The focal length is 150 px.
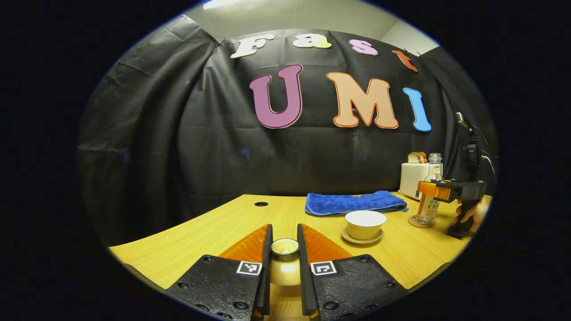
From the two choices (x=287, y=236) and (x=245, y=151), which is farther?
(x=245, y=151)

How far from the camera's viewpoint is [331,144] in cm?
57.5

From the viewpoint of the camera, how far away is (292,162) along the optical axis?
2.063ft

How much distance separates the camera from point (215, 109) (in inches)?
24.01

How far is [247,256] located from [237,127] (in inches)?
25.63

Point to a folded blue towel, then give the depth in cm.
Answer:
(354, 203), 37.8 cm

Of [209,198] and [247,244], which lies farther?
[209,198]

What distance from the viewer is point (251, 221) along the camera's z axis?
1.151 feet

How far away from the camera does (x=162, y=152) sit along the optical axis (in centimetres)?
42.9

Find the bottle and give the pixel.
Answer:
(433, 167)

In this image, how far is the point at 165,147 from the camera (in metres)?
0.439

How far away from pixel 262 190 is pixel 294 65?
0.650m

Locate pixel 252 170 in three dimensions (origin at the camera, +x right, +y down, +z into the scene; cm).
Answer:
(-15.5, 4.4, 66.1)

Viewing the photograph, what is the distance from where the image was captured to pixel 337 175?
0.596 meters

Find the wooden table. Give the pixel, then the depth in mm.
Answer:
(214, 227), 286 mm

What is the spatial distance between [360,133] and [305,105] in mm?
273

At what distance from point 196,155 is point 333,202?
0.596 meters

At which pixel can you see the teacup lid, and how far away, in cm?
[285, 263], 9.3 cm

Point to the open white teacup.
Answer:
(365, 223)

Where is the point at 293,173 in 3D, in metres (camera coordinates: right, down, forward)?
(0.039, 0.055, 0.637)

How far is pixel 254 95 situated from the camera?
0.612 m
